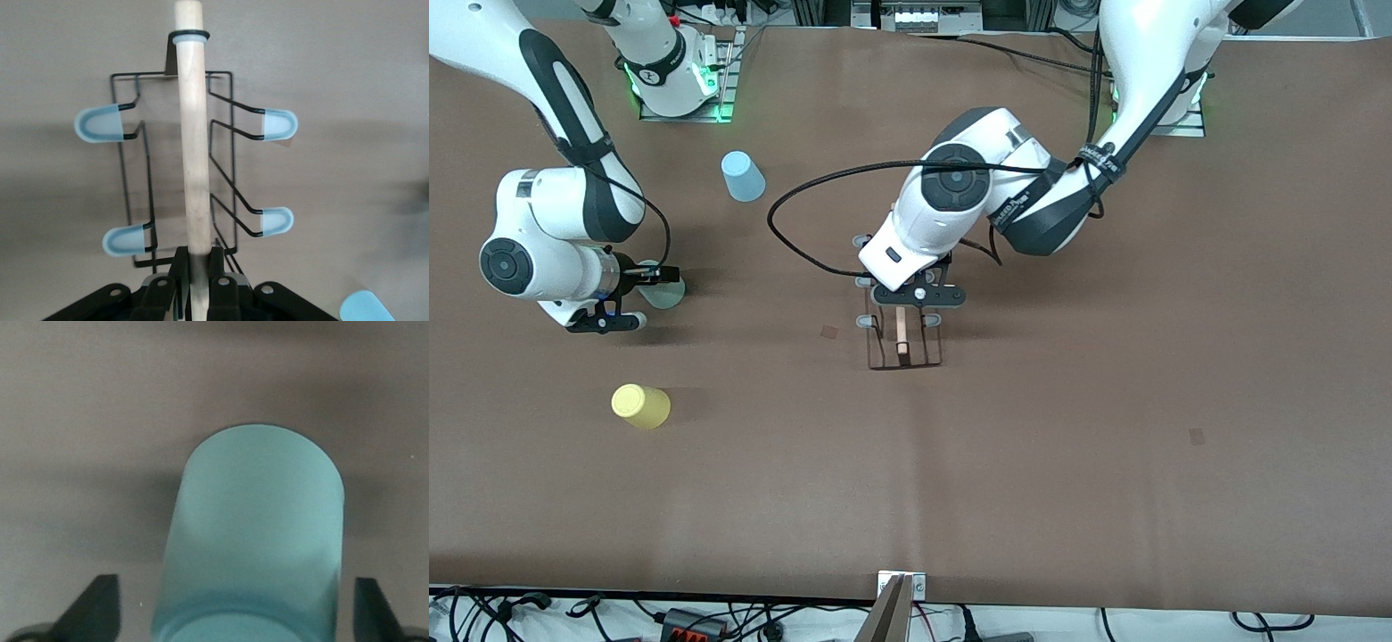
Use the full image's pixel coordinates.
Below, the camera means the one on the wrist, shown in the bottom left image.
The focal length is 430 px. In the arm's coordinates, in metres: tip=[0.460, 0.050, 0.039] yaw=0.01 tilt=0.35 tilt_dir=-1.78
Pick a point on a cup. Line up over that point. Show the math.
Cup: at (256, 521)
Spot straight below the gripper: (240, 590)
Offset right in the image ≈ 0.008 m
Offset up in the image ≈ 0.041 m
Image right, in the arm's axes = (cos(yaw), sin(yaw)) = (cos(0.01), sin(0.01)) = (1.000, 0.010)
Image up, in the arm's axes = (-sin(yaw), cos(yaw)) = (-0.010, 1.000)
Move = offset right × image right + offset up × image up = 0.008 × (1.000, 0.010) + 0.041 × (-0.010, 1.000) = (0.008, 0.041) m
Target = tip + move = (0.460, 0.050) + (0.008, 0.041) = (0.468, 0.091) m
Length of the move = √(0.008² + 0.041²) = 0.042 m
Lined up before moving (within 0.02 m)? 0.042 ≥ 0.02, so no
